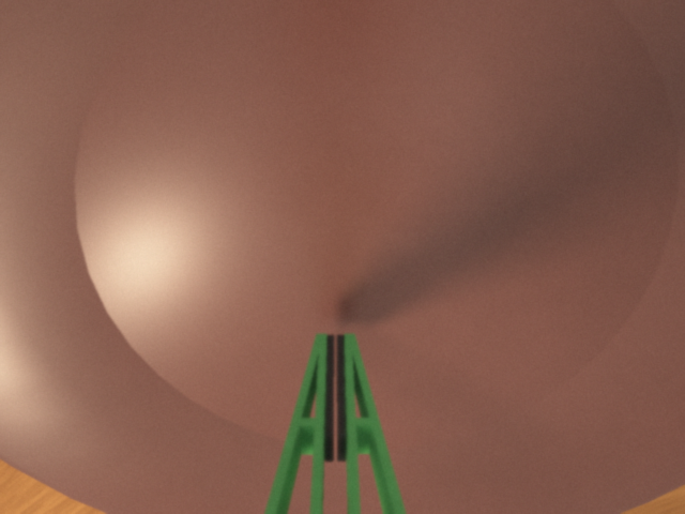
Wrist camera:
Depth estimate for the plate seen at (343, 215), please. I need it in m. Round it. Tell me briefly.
0.10 m, roughly.
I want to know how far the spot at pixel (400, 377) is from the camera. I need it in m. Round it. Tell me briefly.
Close to 0.12 m.
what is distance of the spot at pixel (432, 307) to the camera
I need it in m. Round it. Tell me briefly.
Close to 0.11 m.
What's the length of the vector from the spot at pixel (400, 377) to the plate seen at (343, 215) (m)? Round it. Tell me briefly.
0.06 m or so.
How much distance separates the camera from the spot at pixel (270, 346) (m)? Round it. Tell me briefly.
It's roughly 0.12 m from the lens.
